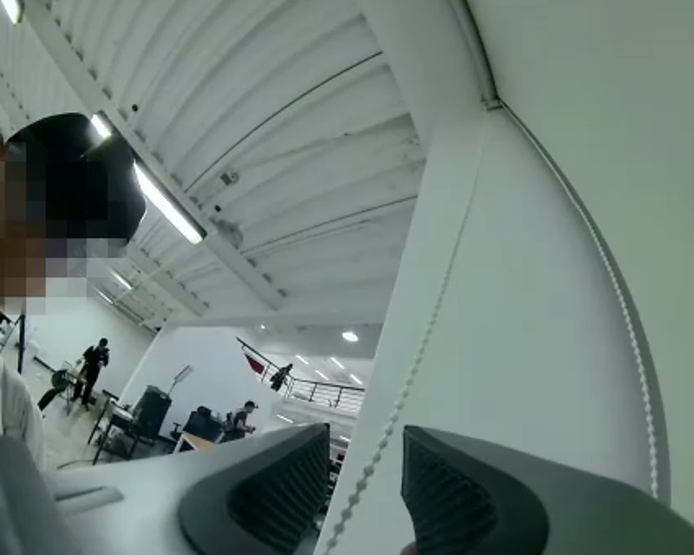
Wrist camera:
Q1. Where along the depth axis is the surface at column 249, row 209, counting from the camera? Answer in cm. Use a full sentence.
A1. The surface at column 249, row 209 has a depth from the camera of 172.9 cm.

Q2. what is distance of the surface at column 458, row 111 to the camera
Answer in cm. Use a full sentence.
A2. Looking through the camera, the surface at column 458, row 111 is about 70.6 cm away.

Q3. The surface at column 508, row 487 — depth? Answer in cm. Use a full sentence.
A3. The surface at column 508, row 487 is at a depth of 4.2 cm.

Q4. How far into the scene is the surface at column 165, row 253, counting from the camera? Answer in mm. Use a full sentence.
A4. Looking through the camera, the surface at column 165, row 253 is about 2615 mm away.

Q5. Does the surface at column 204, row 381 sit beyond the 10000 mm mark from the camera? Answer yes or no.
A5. no

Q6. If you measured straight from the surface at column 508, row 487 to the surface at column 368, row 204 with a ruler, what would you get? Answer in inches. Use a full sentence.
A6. The distance separating the surface at column 508, row 487 and the surface at column 368, row 204 is roughly 57.4 in.

